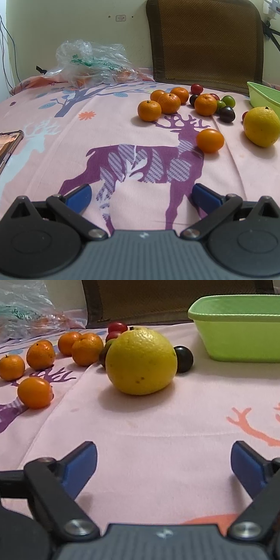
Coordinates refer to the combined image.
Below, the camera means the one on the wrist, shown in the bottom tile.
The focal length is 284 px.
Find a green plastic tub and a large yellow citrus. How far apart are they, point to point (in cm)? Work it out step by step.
Green plastic tub: pixel (264, 328), depth ≈ 26.3 cm
Large yellow citrus: pixel (141, 361), depth ≈ 23.2 cm
Difference across the image ≈ 12.3 cm
Depth difference = 26.3 - 23.2 = 3.1 cm
Straight-line distance = √(difference across the image² + depth difference²) = √(12.3² + 3.1²) = 12.7 cm
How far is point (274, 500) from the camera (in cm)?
6.7
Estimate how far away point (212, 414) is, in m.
0.214
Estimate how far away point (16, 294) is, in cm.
53.9
